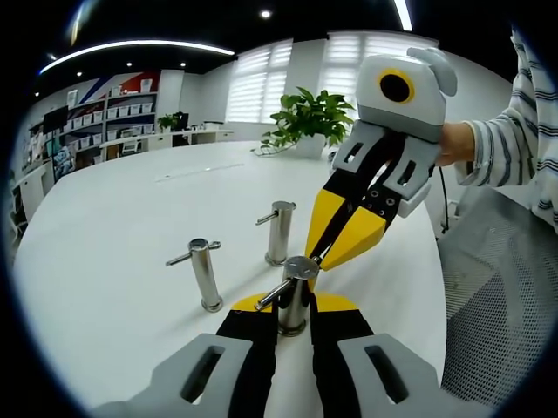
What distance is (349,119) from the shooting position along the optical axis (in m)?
0.747

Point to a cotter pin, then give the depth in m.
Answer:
(271, 297), 0.088 m

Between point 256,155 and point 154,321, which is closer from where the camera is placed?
point 154,321

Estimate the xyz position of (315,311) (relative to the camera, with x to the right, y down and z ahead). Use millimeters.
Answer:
(12, 48, 81)

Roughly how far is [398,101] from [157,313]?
248mm

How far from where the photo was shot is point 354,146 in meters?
0.137

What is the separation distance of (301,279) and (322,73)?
3.064m

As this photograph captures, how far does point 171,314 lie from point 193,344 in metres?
0.090

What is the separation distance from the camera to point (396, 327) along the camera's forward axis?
0.408 ft

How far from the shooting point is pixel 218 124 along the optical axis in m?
3.295

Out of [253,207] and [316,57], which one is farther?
[316,57]

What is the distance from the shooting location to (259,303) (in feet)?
0.283

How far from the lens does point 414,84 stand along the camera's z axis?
80 mm

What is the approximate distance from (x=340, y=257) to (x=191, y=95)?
588.1 cm

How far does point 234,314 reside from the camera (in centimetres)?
7.7

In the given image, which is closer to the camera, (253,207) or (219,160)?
(253,207)

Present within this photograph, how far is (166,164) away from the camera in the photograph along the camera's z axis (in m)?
0.501

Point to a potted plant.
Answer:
(307,118)

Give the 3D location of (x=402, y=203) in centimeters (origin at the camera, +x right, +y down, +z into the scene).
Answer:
(7.2, -0.6, 10.6)
